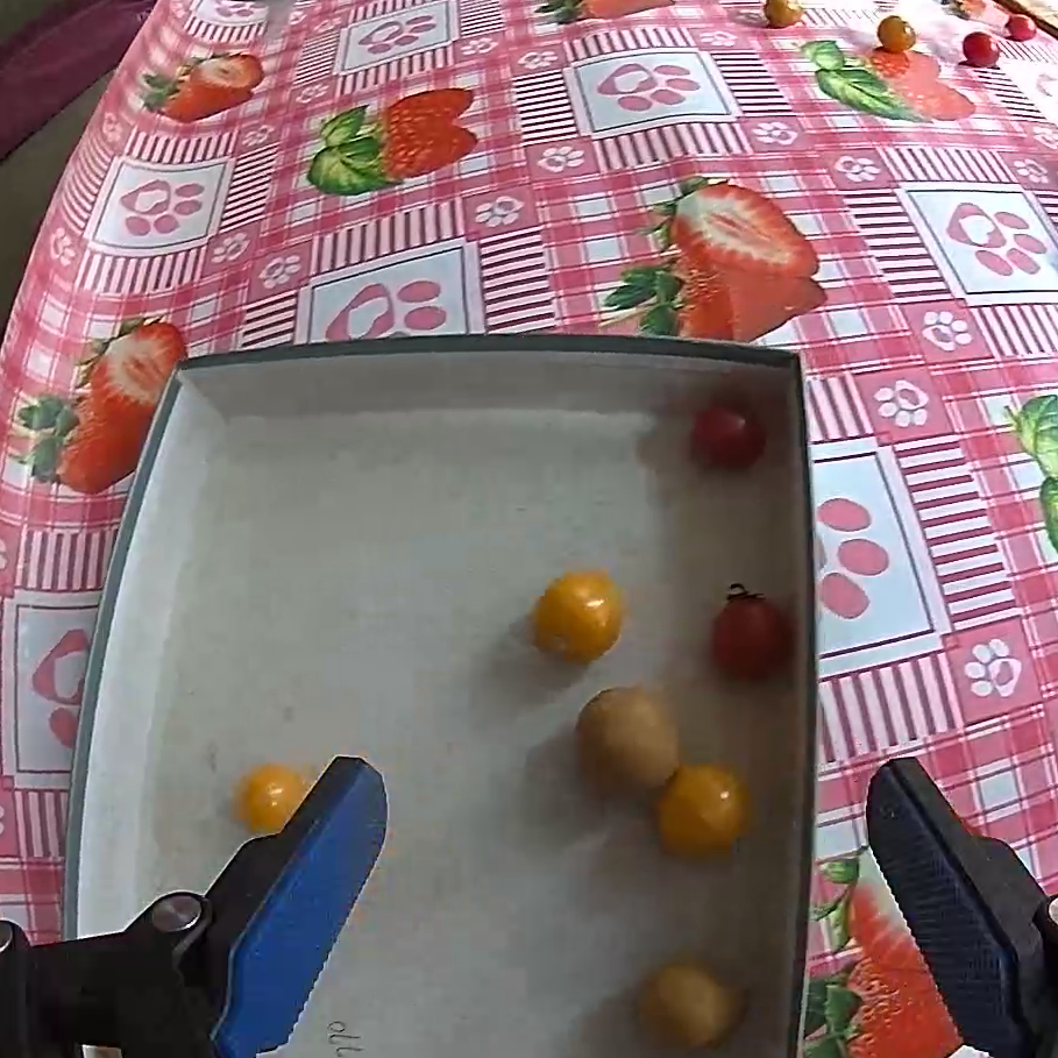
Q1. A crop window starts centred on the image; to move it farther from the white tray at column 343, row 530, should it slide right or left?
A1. right

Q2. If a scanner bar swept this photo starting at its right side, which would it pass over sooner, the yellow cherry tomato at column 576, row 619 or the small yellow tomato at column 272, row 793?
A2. the yellow cherry tomato

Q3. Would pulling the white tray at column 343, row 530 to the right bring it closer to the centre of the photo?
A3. yes

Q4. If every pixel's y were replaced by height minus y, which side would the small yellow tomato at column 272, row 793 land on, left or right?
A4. left

